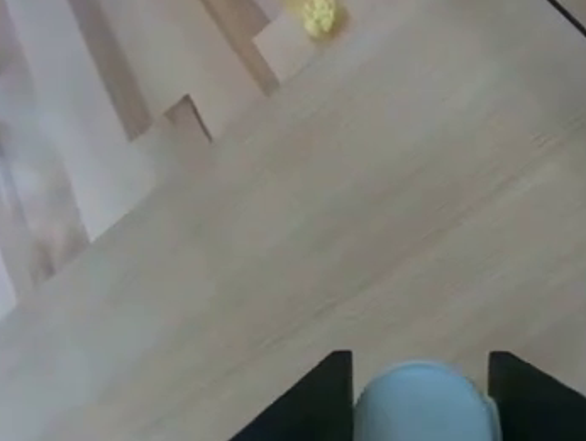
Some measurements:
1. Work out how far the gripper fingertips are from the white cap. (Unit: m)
About 0.018 m from the white cap.
